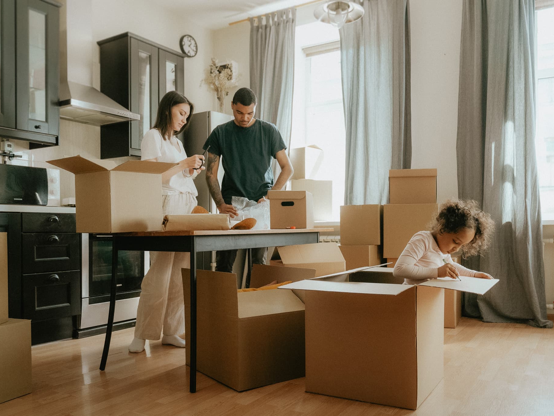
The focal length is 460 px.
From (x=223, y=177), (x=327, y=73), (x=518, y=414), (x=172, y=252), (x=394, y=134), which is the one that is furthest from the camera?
(x=327, y=73)

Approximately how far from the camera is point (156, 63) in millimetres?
3835

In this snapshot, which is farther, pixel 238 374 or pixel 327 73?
pixel 327 73

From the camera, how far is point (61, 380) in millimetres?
1940

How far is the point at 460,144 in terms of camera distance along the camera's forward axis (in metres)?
3.23

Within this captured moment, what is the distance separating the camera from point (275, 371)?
1.84m

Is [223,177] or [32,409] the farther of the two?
[223,177]

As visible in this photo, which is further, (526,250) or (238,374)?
(526,250)

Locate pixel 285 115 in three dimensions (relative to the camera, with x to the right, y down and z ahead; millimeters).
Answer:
(72, -824, 4077)

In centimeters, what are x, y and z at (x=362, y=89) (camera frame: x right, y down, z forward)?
(68, -94, 363)

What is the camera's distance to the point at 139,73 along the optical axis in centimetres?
368

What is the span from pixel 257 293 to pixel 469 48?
8.04 ft

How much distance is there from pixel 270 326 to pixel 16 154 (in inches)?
93.0

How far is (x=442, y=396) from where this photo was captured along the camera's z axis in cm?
167

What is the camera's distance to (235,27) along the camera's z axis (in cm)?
455

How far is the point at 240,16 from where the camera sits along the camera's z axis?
14.5 ft

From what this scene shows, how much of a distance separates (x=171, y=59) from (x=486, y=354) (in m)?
3.28

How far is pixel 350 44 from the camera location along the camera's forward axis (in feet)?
12.2

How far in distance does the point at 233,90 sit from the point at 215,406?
345 centimetres

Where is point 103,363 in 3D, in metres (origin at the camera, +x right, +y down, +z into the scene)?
(-0.78, 0.70, 2.08)

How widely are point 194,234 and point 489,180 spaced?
223 centimetres

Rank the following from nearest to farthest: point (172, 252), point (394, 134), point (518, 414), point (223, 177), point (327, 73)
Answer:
point (518, 414) → point (172, 252) → point (223, 177) → point (394, 134) → point (327, 73)

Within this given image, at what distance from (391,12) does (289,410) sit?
309 cm
